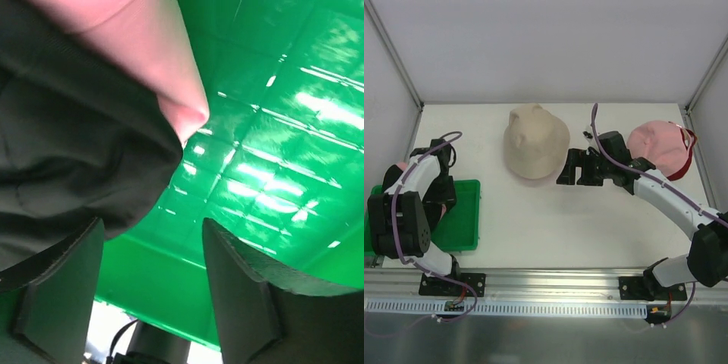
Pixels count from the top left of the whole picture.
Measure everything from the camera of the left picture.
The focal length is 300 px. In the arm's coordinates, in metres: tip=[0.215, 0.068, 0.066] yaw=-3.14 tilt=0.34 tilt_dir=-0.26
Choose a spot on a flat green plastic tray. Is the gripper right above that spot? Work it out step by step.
Flat green plastic tray: pixel (276, 153)
Going straight down, the gripper lands at: (165, 192)
Offset right in the image ≈ 0.053 m
Offset up in the image ≈ 0.014 m
Image right, in the arm's axes = (cos(yaw), sin(yaw)) = (cos(-3.14), sin(-3.14)) = (-1.000, -0.002)
Image up, in the arm's axes = (-sin(yaw), cos(yaw)) = (0.002, -1.000)
Move = offset right · image right + offset up · image up = 0.053 · (-1.000, -0.002) + 0.014 · (0.002, -1.000) = (-0.053, -0.014) m
New position = tip + move = (0.215, 0.068) + (-0.053, -0.014) = (0.162, 0.054) m
Distance to move = √((-0.053)² + (-0.014)²) = 0.055 m
Lined up (within 0.02 m)? 0.055 ≥ 0.02, so no
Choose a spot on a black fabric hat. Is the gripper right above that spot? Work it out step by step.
Black fabric hat: pixel (23, 130)
Going straight down, the gripper lands at: (165, 192)
Offset right in the image ≈ -0.057 m
Offset up in the image ≈ 0.044 m
Image right, in the arm's axes = (cos(yaw), sin(yaw)) = (cos(-3.14), sin(-3.14)) = (-1.000, -0.002)
Image up, in the arm's axes = (-sin(yaw), cos(yaw)) = (0.002, -1.000)
Move = offset right · image right + offset up · image up = -0.057 · (-1.000, -0.002) + 0.044 · (0.002, -1.000) = (0.057, -0.044) m
New position = tip + move = (0.215, 0.068) + (0.057, -0.044) = (0.272, 0.024) m
Distance to move = √(0.057² + (-0.044)²) = 0.072 m
Lined up (within 0.02 m)? 0.072 ≥ 0.02, so no
